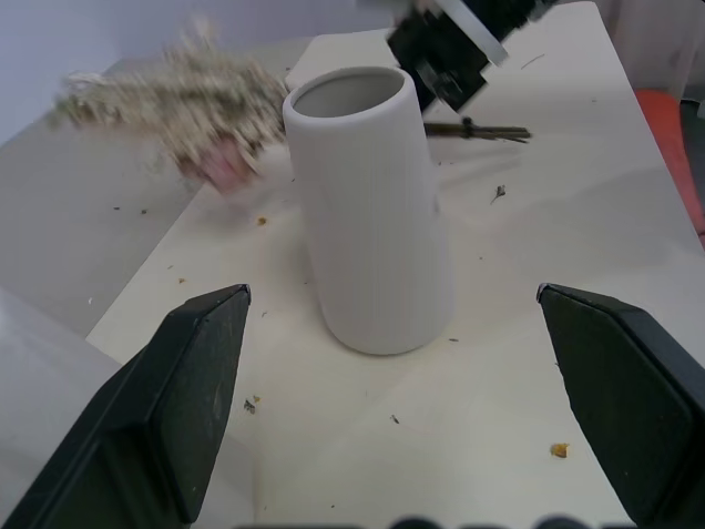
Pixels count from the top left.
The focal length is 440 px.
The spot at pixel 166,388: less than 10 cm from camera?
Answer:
yes
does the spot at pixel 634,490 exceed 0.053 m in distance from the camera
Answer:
yes
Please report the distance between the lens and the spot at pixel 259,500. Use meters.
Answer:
Roughly 0.207 m.
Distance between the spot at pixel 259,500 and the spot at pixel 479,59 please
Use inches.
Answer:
They're about 10.4 in apart.
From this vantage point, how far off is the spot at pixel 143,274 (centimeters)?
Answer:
Estimated at 34.9 cm.
